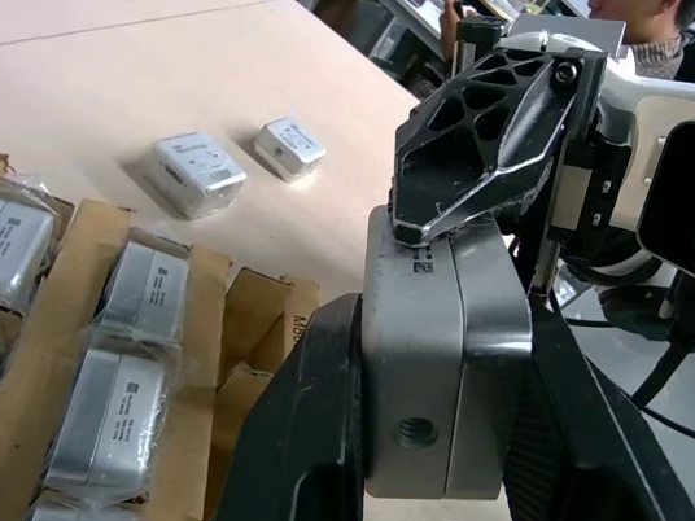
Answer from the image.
Query: Next, the distance between point <118, 255> and point <470, 162>. Measure in centimeters. Number only.
Result: 15.2
Query: Okay, point <249, 170> versus point <389, 236>: which one's closer to the camera?
Result: point <389, 236>
Query: which one closer to camera, point <118, 255> or point <470, 162>?
Result: point <470, 162>
Query: Is point <224, 355> nearer the camera than point <47, 428> is? Return a boolean.
Result: false
Query: Point <624, 223> is how far from the camera? Measure in centimeters. Number only.
Result: 14.1
